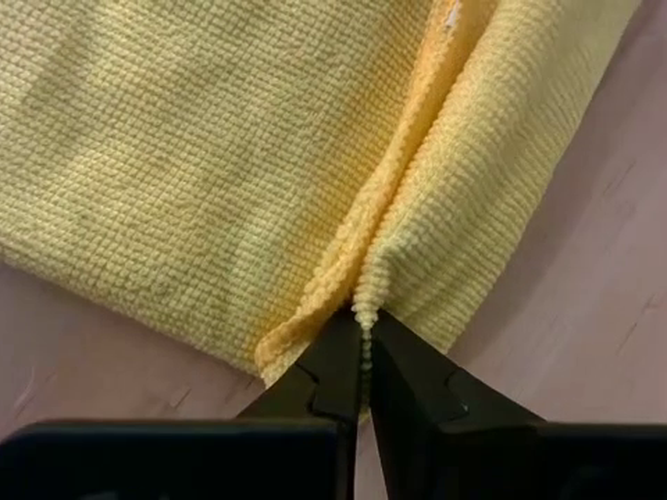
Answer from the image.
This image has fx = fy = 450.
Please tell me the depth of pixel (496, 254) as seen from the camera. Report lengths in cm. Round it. 11 cm.
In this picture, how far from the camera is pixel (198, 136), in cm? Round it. 11 cm.
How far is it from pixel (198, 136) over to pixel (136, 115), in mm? 14 mm.
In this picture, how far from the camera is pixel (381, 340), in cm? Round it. 9 cm.
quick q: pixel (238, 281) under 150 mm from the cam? Yes.
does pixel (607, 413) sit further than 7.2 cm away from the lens Yes.
